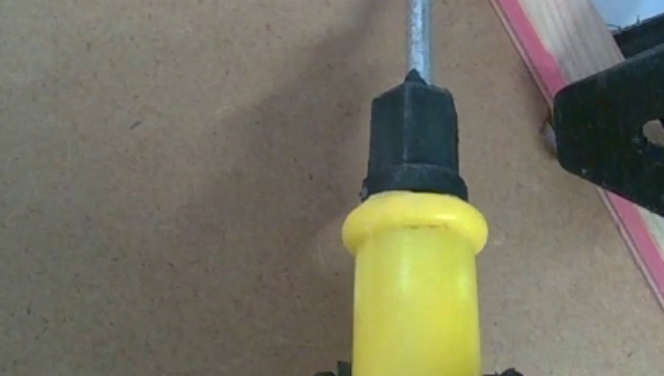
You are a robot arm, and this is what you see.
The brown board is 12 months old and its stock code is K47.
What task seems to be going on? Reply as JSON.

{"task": "handling a screwdriver over a brown board"}

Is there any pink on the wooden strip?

Yes, the wooden strip has pink along its edge.

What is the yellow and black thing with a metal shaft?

A screwdriver

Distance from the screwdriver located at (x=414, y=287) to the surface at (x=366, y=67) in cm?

4.9 centimetres

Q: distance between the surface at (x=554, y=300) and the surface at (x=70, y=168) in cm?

8.3 centimetres

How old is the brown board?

12 months

